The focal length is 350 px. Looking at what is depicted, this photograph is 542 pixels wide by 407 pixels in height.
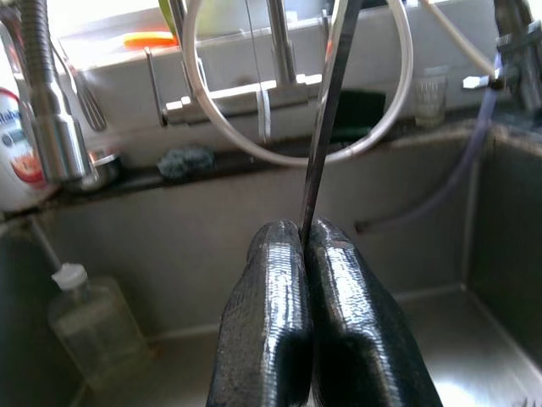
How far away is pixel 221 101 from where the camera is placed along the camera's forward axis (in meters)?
0.359

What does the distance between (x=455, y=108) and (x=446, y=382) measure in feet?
1.020

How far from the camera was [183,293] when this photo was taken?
0.449 meters

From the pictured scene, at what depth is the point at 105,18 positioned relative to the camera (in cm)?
42.2

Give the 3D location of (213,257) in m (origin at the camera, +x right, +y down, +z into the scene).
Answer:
(-0.076, 0.070, 0.427)

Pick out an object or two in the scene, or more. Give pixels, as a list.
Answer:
- clear soap bottle (92, 326)
- thin metal utensil handle (326, 118)

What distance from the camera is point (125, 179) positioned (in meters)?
0.397

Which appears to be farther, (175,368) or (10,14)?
(175,368)

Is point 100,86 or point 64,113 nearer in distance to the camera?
point 64,113

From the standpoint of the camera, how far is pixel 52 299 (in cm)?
39.5

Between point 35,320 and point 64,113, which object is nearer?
point 64,113

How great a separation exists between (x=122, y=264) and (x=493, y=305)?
1.516ft

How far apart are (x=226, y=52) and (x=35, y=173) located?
0.260 m

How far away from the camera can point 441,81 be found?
37.1 centimetres

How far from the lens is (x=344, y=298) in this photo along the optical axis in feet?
0.202

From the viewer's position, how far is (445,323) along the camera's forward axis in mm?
418

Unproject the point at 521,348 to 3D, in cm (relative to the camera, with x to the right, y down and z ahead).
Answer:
(27.3, 16.0, 36.6)

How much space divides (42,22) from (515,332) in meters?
0.507
